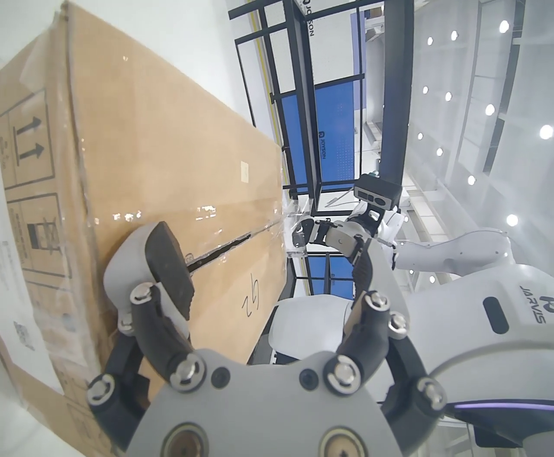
Which is closest to the camera between point column 277, row 88 and point column 455, row 101?
Answer: point column 277, row 88
Is it the case that point column 474, row 49 lies farther from the camera than point column 207, row 67?
Answer: yep
Looking at this photo, what's the depth of point column 361, row 117? Roughly is fine. Say it as you would aloud.
Answer: two hundred fifty-six centimetres
how far apart point column 207, row 67 and point column 442, row 42
Roughly is fine. Say it as you would aloud.
Answer: five hundred eighty-eight centimetres
is point column 456, row 414 further away than 60 centimetres from cam
Answer: nope
how far between point column 474, row 49 and point column 361, row 117
Roughly is fine. Say it as you would aloud.
Answer: two hundred ninety-two centimetres
